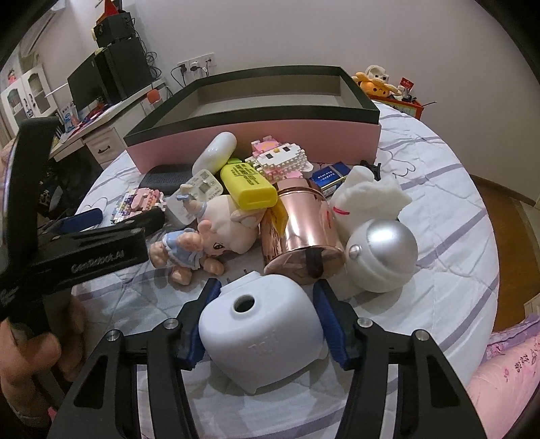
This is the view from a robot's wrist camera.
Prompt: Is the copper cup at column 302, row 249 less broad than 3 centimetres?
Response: no

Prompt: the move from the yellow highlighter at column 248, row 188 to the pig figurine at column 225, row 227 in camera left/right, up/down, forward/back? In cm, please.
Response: left: 1.5 centimetres, down: 1.9 centimetres and forward: 1.8 centimetres

